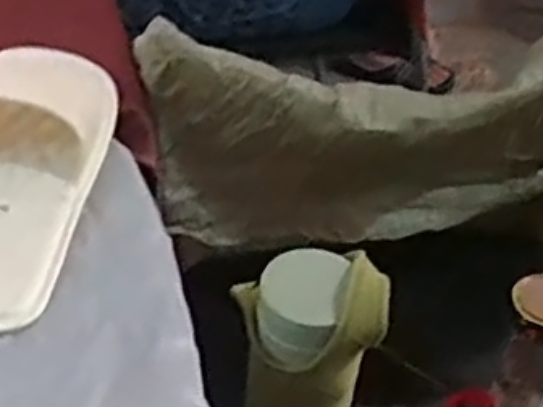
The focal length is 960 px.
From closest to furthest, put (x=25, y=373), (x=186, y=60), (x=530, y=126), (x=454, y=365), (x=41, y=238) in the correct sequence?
1. (x=25, y=373)
2. (x=41, y=238)
3. (x=186, y=60)
4. (x=530, y=126)
5. (x=454, y=365)

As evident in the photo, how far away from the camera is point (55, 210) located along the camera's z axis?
2.041ft

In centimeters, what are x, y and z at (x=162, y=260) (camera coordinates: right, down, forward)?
(-6.9, 3.7, 61.1)

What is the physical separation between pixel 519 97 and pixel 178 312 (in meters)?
0.343

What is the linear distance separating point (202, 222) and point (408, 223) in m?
0.196

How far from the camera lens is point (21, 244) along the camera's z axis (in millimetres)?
596

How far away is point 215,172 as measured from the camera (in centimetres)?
79.8

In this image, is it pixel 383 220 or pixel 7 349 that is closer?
pixel 7 349

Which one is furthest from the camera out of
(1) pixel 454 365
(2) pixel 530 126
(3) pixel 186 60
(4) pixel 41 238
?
(1) pixel 454 365

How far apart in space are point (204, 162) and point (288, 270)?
7.81 inches

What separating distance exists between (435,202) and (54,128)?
1.267 feet

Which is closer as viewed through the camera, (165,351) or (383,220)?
(165,351)

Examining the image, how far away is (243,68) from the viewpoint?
736 millimetres

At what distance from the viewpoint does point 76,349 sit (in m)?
0.551

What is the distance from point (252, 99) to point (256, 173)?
75 mm

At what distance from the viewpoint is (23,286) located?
22.52 inches

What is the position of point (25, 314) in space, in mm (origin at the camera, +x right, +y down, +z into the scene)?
(-144, 65, 561)

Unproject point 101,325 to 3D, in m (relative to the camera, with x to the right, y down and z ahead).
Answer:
(-0.100, 0.072, 0.564)

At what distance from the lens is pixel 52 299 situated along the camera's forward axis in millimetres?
570

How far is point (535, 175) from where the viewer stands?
2.861 feet

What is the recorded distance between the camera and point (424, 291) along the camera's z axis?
0.932 m

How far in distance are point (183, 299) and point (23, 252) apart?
0.103 meters

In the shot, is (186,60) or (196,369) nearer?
(196,369)
